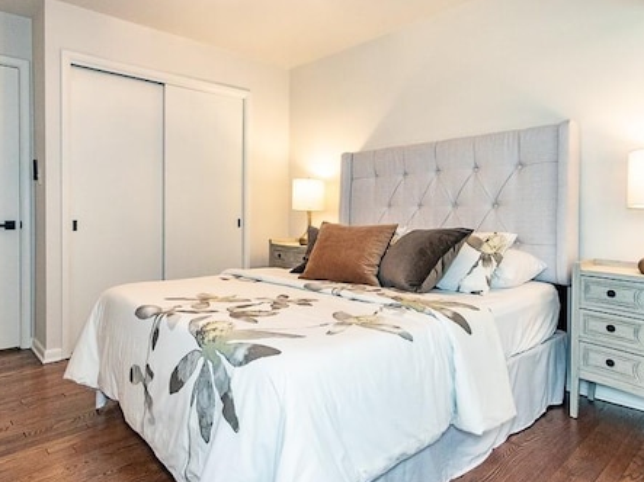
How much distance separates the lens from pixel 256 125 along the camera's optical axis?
13.2 ft

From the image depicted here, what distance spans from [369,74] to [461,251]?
1845mm

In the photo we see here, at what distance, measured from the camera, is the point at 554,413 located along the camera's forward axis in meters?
2.36

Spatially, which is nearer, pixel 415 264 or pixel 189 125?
pixel 415 264

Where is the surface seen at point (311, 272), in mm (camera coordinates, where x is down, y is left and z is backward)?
(169, 64, -2534)

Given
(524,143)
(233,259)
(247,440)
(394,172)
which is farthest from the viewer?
(233,259)

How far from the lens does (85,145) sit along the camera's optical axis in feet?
9.78

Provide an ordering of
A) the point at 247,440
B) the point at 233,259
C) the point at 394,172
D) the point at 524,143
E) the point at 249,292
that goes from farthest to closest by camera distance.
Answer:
the point at 233,259
the point at 394,172
the point at 524,143
the point at 249,292
the point at 247,440

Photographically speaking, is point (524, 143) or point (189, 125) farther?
point (189, 125)

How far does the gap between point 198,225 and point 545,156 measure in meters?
2.53

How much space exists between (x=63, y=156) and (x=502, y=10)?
115 inches

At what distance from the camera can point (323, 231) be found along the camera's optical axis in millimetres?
2700

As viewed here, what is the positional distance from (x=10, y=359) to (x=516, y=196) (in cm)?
333

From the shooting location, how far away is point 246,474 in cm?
115

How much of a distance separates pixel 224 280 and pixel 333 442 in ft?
4.55

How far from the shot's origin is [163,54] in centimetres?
331

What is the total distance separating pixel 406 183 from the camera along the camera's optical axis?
3149mm

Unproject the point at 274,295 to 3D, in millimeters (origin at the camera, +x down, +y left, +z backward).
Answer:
(244, 223, -2063)

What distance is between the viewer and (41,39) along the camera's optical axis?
2.76 m

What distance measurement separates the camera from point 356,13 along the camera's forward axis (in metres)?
3.02

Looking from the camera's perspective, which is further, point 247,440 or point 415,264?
point 415,264

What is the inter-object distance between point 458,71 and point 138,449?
2.82 metres

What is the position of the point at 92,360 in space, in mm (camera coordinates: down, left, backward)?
(566, 1091, -2104)
